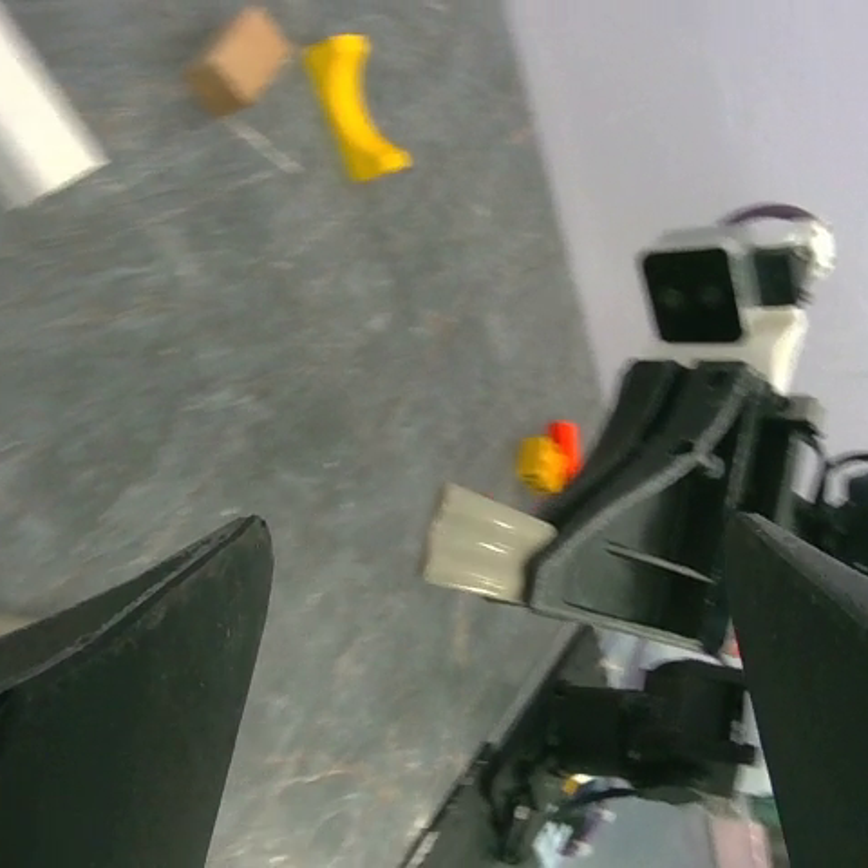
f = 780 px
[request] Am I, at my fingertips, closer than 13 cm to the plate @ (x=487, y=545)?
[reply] yes
